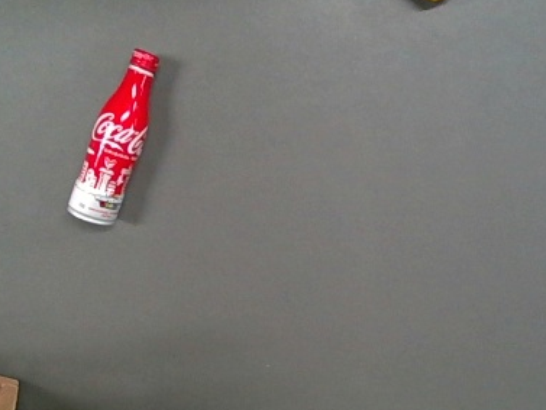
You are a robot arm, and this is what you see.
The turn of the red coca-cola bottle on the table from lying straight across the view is 66°.
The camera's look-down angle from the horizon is 83°.
